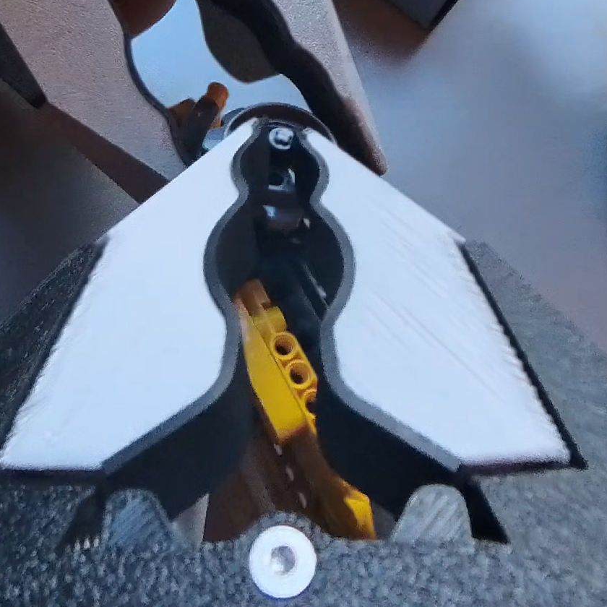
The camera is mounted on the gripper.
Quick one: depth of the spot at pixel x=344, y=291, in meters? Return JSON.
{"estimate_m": 0.088}
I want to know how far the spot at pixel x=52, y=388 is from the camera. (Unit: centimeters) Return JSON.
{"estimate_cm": 7.4}
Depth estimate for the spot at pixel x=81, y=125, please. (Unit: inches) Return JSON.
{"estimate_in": 5.1}
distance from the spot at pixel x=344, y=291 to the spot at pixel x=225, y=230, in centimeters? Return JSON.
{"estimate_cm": 2.5}
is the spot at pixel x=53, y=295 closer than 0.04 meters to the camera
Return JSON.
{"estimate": false}
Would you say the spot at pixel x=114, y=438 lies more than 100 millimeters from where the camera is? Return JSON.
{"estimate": false}
